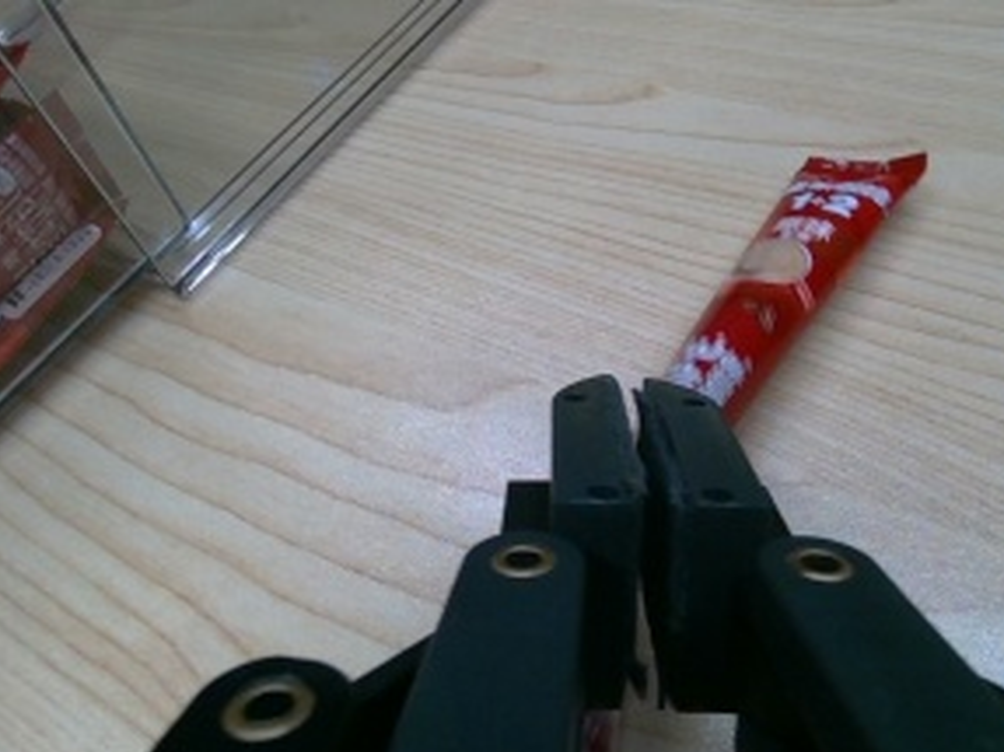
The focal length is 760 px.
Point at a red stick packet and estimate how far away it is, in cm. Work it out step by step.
Pixel: (841, 197)
Edges: (758, 237), (830, 292)
Size in pixels = sqrt((830 - 758)^2 + (292 - 237)^2) = 91 px
Actual size: about 1.8 cm
Distance from the camera = focal length * actual size / size in pixels = 760 * 1.8 / 91 = 15.0 cm
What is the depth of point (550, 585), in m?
0.069
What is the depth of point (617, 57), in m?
0.206
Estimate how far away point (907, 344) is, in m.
0.142
